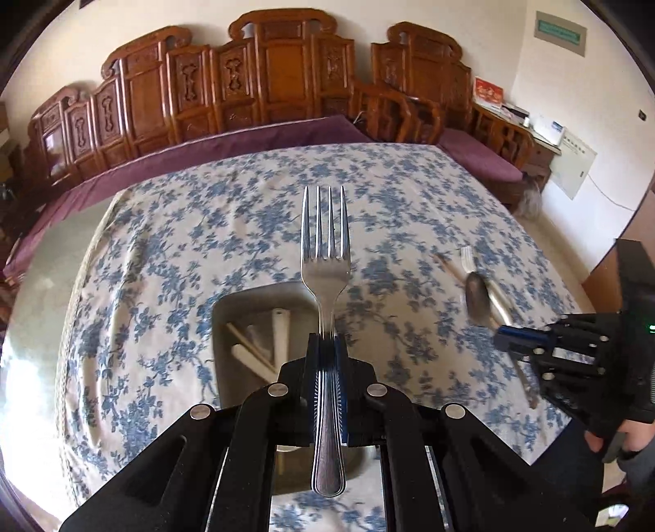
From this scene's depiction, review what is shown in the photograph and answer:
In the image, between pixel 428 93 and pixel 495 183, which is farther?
pixel 428 93

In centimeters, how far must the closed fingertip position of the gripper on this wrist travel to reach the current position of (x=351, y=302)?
19.7

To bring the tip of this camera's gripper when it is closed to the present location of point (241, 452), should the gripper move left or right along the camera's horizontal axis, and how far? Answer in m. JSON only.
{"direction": "left", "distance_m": 0.022}

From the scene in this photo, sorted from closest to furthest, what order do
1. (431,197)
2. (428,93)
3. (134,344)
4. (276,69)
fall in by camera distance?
(134,344), (431,197), (276,69), (428,93)

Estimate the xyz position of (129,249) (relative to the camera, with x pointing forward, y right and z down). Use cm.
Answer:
(36.0, -36.5, -5.3)

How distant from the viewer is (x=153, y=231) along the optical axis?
0.396 meters

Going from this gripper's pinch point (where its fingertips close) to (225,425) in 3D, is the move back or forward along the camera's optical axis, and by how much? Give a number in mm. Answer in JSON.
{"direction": "back", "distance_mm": 65}

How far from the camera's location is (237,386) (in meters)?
0.247

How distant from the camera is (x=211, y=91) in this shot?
851mm

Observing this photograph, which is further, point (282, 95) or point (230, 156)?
point (282, 95)

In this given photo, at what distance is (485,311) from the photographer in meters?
0.199

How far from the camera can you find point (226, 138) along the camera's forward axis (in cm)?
92.3

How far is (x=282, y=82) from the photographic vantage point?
0.921 m

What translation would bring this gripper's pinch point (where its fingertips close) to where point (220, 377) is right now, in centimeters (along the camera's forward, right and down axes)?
(8.3, -10.2, 6.1)

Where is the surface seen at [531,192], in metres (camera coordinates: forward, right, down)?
(1.251, 1.435, -0.606)

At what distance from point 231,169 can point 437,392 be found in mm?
599

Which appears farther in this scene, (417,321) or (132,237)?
(132,237)

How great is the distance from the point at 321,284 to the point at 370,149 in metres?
0.612

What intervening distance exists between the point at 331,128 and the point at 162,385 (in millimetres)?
1111

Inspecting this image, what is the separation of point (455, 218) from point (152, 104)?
1.362 m

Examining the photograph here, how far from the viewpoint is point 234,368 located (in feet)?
0.854

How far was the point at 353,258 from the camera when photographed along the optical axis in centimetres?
37.1

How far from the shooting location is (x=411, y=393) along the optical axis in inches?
9.98

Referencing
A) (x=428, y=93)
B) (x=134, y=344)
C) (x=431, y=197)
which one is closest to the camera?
(x=134, y=344)

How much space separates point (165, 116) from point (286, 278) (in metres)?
1.186

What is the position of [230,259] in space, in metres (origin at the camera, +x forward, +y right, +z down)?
(0.360, -0.146, -0.028)

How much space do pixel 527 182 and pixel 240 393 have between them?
1910 mm
